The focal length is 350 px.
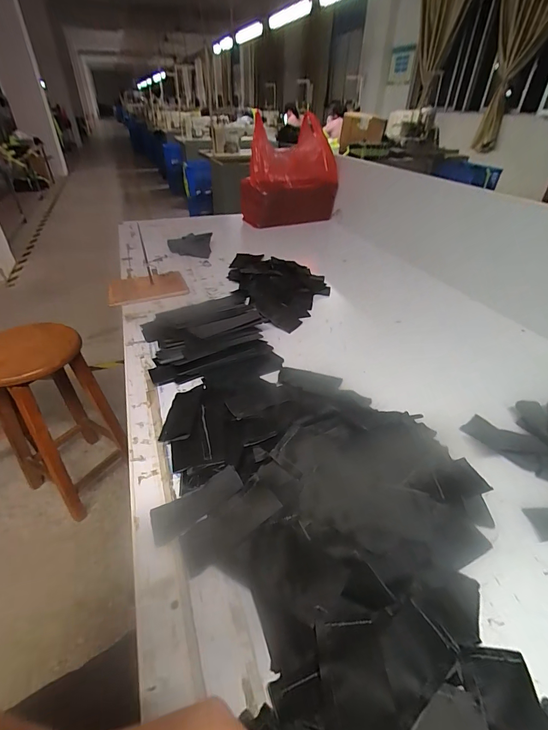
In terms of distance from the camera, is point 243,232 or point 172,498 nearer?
point 172,498

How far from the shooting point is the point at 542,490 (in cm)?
45.7

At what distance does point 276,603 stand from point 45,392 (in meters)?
1.58

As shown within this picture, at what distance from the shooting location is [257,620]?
338 mm

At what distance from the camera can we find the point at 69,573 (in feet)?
3.68

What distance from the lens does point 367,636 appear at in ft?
1.04

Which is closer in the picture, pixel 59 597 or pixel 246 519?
pixel 246 519

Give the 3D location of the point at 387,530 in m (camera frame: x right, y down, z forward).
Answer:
(0.124, 0.180, 0.382)

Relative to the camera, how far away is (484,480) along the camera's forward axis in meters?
0.47

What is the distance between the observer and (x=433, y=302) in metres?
0.87

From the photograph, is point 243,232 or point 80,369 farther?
point 243,232

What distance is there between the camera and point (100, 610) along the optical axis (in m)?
1.03

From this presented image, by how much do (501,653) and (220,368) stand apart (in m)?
0.51

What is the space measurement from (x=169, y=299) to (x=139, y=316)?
3.81 inches

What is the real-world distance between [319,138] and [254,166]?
0.864 ft

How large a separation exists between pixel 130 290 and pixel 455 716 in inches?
39.42

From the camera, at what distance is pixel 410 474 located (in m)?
0.43

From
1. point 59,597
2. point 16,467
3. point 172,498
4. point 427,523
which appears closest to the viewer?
point 427,523

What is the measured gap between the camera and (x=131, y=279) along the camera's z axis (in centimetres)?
102.4

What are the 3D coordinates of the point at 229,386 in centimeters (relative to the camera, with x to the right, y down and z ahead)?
(-7.7, 3.7, 61.0)

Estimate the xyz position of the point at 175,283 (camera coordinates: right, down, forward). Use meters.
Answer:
(-0.276, -0.227, 0.985)

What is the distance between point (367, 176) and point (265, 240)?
0.46m

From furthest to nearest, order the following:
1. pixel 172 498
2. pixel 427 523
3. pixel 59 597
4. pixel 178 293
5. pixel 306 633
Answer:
pixel 59 597
pixel 178 293
pixel 172 498
pixel 427 523
pixel 306 633
